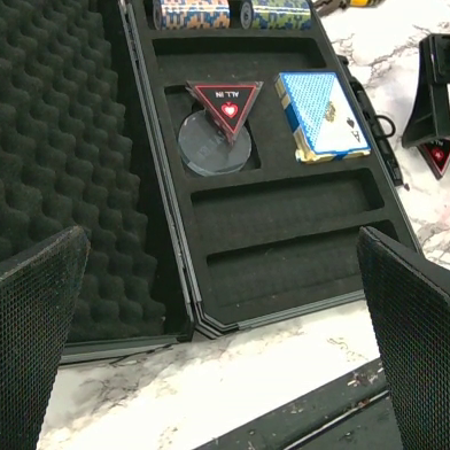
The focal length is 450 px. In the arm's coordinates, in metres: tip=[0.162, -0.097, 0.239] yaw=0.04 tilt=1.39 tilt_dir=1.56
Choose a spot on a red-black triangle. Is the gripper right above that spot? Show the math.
Red-black triangle: at (229, 100)
Spot straight below the gripper: (156, 331)
Gap right in the image ≈ 0.045 m
Gap up in the image ≈ 0.198 m
Image right, in the arm's axes = (cos(yaw), sin(yaw)) = (cos(0.04), sin(0.04)) = (0.999, 0.040)
Image up, in the arm's axes = (-sin(yaw), cos(yaw)) = (-0.040, 0.999)
Move = gap right × image right + gap up × image up = 0.045 × (0.999, 0.040) + 0.198 × (-0.040, 0.999) = (0.037, 0.200) m
Goal = tip + move = (0.162, -0.097) + (0.037, 0.200) = (0.199, 0.103) m
Distance to move = √(0.037² + 0.200²) = 0.203 m
Lined up (within 0.02 m)? 0.203 ≥ 0.02, so no
